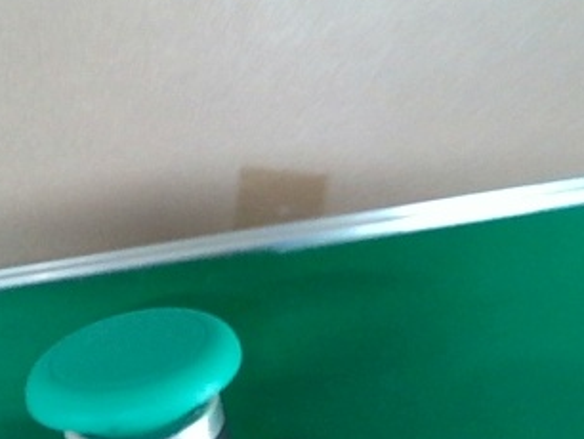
Operator: Estimate the distance between the camera and pixel (x=262, y=119).
Robot: 24.4 centimeters
Operator: Using depth, how far is the green-capped button at (x=134, y=397) from pixel (x=176, y=65)?
Robot: 13.9 centimeters
Operator: Work out how far pixel (x=262, y=119) is from pixel (x=298, y=373).
Robot: 9.4 centimeters
